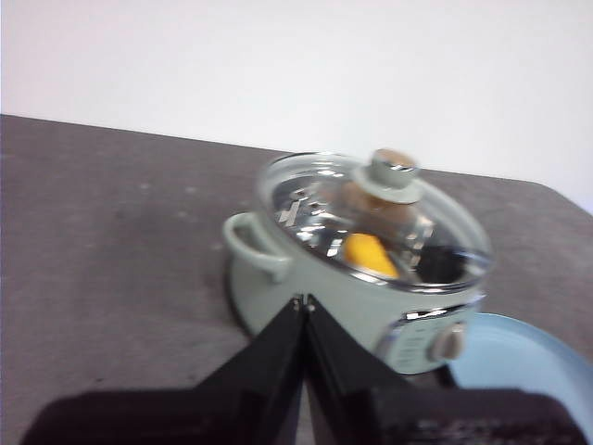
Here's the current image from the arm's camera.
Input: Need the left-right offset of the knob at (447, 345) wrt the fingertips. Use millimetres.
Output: From here, 121 millimetres to the right.
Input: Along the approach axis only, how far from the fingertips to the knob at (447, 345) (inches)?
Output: It's 7.1 inches.
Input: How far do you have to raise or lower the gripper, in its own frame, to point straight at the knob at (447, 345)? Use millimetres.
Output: Go 148 millimetres down.
